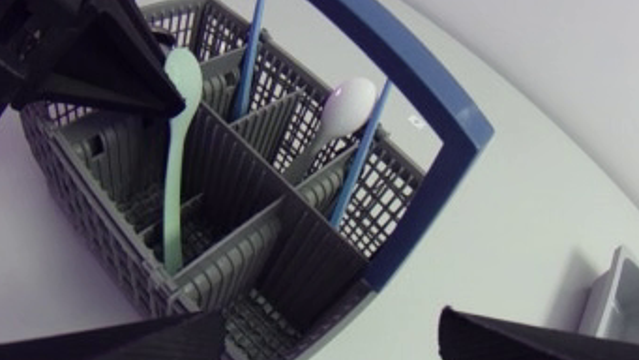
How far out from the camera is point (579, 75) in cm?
56.3

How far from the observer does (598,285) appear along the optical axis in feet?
1.25

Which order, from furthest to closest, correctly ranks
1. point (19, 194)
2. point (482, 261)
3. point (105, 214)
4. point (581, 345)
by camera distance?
point (482, 261), point (19, 194), point (105, 214), point (581, 345)

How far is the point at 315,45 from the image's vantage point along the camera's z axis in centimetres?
49.4

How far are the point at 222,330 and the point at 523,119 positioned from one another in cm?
58.5

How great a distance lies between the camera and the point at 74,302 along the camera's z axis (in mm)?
238

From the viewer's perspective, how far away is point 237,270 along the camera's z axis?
0.22 m

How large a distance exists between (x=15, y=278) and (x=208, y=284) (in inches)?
6.19

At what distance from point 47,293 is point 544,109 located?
703mm

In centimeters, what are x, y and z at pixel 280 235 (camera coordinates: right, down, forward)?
(-2.1, 3.0, 23.0)

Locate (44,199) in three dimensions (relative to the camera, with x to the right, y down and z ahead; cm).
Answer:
(-20.7, 1.1, 27.2)

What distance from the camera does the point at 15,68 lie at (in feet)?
0.29

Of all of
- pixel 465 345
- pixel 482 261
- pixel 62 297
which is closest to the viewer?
pixel 465 345

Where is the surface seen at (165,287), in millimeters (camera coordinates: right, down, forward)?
(-68, 46, 174)

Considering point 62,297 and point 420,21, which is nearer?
point 62,297

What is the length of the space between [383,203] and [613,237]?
44.6 centimetres

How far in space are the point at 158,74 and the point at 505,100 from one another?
1.772 ft

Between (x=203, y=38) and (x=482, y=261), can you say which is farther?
(x=482, y=261)

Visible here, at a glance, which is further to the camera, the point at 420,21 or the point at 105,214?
the point at 420,21

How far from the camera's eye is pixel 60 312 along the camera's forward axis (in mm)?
231

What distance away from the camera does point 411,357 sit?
0.969 ft

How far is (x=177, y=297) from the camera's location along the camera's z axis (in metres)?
0.17

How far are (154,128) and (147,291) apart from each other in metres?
0.11
